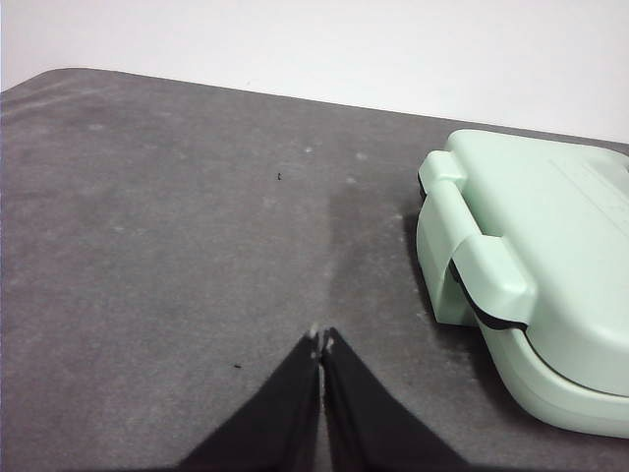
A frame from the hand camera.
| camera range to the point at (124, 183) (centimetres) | 39.9 |
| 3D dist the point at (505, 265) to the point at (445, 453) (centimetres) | 18.6 |
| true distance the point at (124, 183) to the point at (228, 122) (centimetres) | 19.5 |
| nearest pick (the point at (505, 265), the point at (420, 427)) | point at (420, 427) |
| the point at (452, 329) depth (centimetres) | 30.2 |
